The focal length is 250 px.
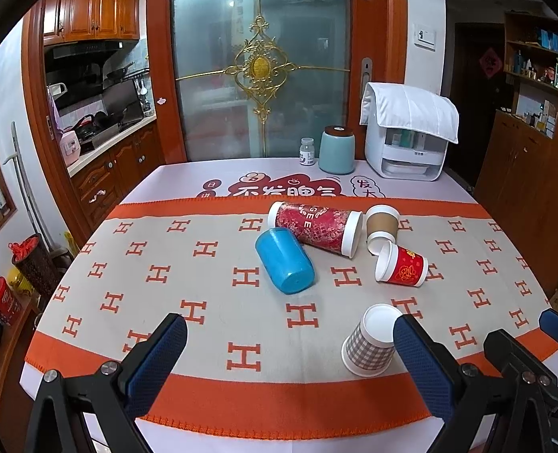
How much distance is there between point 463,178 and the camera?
251.4 cm

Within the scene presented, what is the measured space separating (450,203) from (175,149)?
3.207ft

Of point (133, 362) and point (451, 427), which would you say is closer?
point (451, 427)

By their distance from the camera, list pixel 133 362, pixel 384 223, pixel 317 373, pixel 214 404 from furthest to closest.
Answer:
1. pixel 384 223
2. pixel 317 373
3. pixel 214 404
4. pixel 133 362

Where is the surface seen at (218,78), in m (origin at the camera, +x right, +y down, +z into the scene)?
(-0.216, -0.526, 0.734)

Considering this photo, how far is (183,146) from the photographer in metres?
0.866

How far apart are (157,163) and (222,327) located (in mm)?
2245

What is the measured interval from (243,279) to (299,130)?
646 mm

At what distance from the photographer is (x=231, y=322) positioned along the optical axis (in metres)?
0.345

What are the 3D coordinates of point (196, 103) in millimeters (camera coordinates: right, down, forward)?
(-302, -458, 789)

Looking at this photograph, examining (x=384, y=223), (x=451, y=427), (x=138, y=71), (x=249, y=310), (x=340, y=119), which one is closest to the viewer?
(x=451, y=427)

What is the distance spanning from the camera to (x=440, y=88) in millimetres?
663

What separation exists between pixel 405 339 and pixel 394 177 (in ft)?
2.430

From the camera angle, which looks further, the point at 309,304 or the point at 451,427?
the point at 309,304

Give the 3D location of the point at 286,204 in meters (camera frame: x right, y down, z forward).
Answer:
(0.014, -0.042, 0.473)

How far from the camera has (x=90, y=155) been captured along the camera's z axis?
1212 mm

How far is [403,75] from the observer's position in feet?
2.148

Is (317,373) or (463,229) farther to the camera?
(463,229)

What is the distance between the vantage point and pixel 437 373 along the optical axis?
2.44 inches

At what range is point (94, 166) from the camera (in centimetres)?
126.8

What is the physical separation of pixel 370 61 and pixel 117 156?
5.734 feet

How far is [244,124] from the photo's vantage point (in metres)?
0.846

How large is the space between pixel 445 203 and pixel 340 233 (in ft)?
1.478
